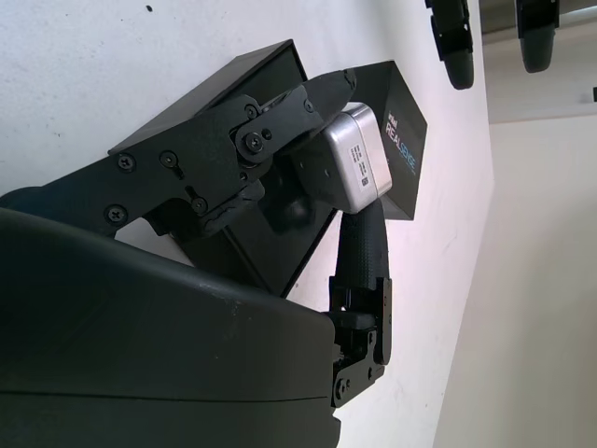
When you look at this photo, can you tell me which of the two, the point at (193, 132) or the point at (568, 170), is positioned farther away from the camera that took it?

The point at (568, 170)

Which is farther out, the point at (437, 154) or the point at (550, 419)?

The point at (550, 419)

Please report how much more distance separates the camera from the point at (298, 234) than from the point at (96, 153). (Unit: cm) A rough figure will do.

4 cm

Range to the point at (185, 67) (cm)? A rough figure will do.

17 cm

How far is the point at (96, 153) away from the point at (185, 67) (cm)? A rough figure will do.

6 cm

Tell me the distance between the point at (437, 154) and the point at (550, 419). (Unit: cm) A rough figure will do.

60 cm

